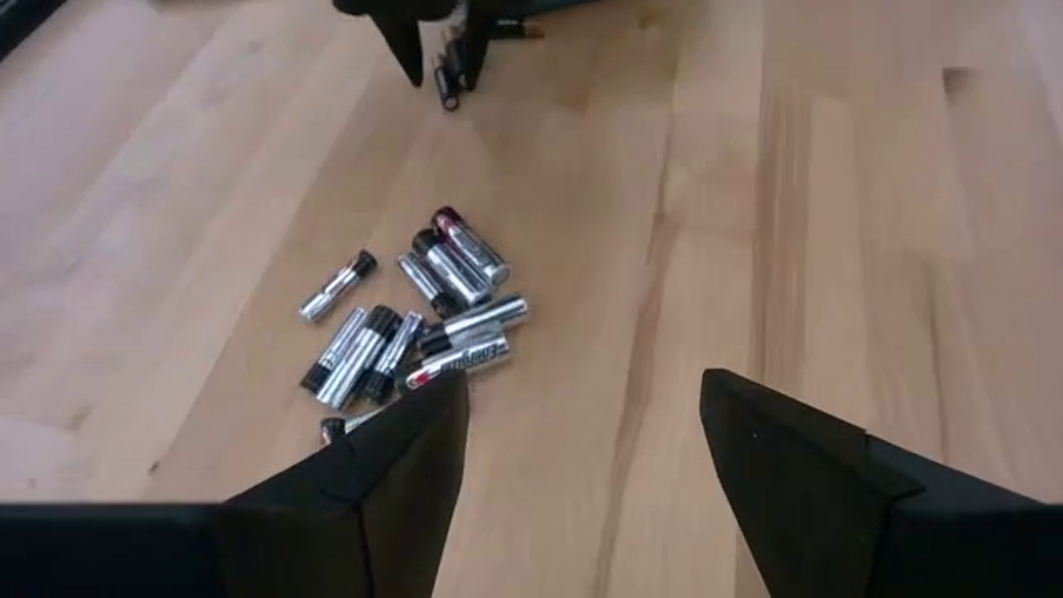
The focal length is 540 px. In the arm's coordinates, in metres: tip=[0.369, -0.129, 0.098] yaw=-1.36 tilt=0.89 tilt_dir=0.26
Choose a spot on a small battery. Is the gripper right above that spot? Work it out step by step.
Small battery: pixel (356, 271)
Where the gripper would land: (583, 505)
Error right in the picture ≈ -0.105 m
Error up in the picture ≈ 0.108 m
Picture right, in the arm's axes = (cos(yaw), sin(yaw)) = (cos(-1.36), sin(-1.36)) = (0.209, -0.978)
Picture up, in the arm's axes = (-sin(yaw), cos(yaw)) = (0.978, 0.209)
Move = error right × picture right + error up × picture up = -0.105 × (0.209, -0.978) + 0.108 × (0.978, 0.209) = (0.084, 0.125) m
Goal = tip + move = (0.369, -0.129) + (0.084, 0.125) = (0.453, -0.004) m
Distance to move = √(0.084² + 0.125²) = 0.151 m
Lined up (within 0.02 m)? 0.151 ≥ 0.02, so no
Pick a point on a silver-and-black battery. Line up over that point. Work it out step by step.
Silver-and-black battery: pixel (470, 288)
Where the gripper would land: (583, 505)
Error right in the picture ≈ -0.047 m
Error up in the picture ≈ 0.093 m
Picture right, in the arm's axes = (cos(yaw), sin(yaw)) = (cos(-1.36), sin(-1.36)) = (0.209, -0.978)
Picture up, in the arm's axes = (-sin(yaw), cos(yaw)) = (0.978, 0.209)
Move = error right × picture right + error up × picture up = -0.047 × (0.209, -0.978) + 0.093 × (0.978, 0.209) = (0.081, 0.065) m
Goal = tip + move = (0.369, -0.129) + (0.081, 0.065) = (0.450, -0.064) m
Distance to move = √(0.081² + 0.065²) = 0.104 m
Lined up before the move (within 0.02 m)? 0.104 ≥ 0.02, so no
